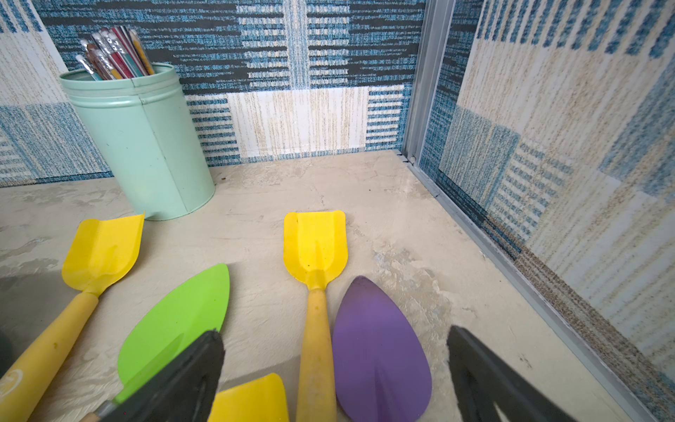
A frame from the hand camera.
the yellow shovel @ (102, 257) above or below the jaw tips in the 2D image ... Above.
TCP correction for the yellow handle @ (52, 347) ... Left: 0.21m, down: 0.08m.
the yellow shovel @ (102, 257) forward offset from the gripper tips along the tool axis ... 0.15m.
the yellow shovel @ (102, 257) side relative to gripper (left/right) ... Left.
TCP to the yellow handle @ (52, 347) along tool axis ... 0.05m.
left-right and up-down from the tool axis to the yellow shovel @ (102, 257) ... Left: 0.26m, down: 0.08m.
